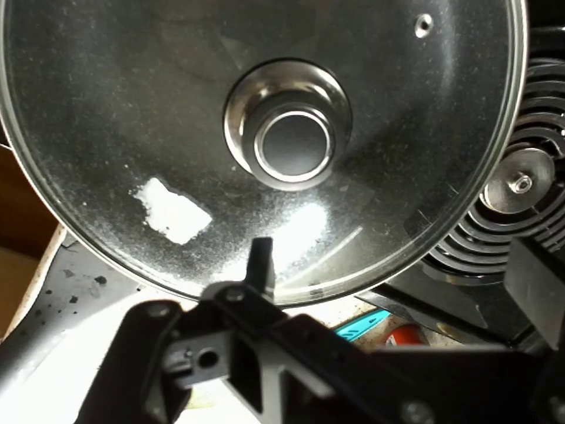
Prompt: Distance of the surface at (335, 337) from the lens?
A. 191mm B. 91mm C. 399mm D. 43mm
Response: B.

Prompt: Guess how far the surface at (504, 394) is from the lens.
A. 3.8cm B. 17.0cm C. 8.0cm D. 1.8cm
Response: C.

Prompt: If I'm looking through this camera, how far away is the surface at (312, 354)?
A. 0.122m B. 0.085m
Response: B.

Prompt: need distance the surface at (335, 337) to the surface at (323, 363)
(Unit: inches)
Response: 0.4in

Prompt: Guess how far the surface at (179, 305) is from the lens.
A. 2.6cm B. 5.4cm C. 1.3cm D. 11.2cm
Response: D.

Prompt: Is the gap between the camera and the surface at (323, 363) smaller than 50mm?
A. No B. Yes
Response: A.

